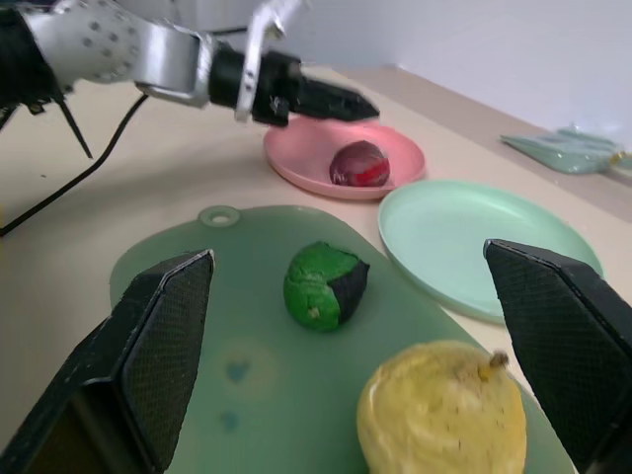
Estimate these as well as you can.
Relative to the camera, what is the 3D location of the green ball? Give three values in cm along the axes x right, y down, z forward.
[0.9, 2.5, 24.2]

